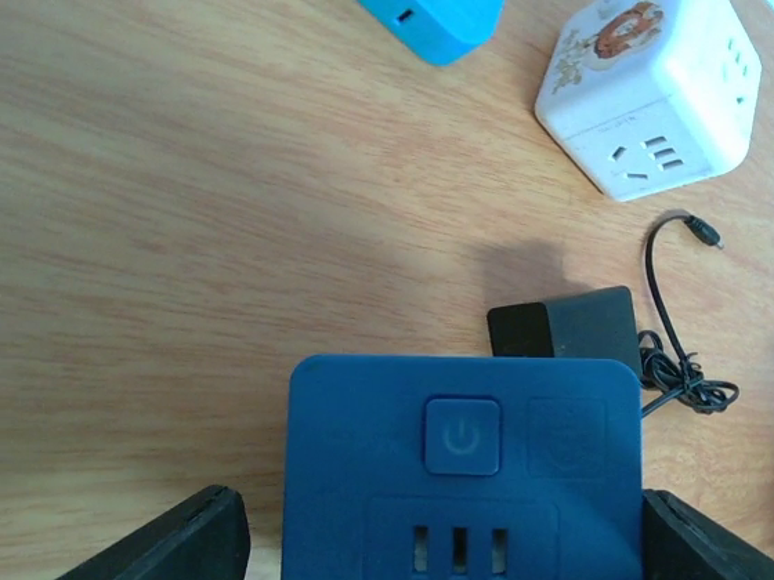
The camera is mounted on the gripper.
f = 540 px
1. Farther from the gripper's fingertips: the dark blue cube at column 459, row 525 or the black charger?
the black charger
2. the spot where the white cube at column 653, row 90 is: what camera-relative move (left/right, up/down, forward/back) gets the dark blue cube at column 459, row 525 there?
right 6.6 centimetres; up 10.5 centimetres; forward 9.0 centimetres
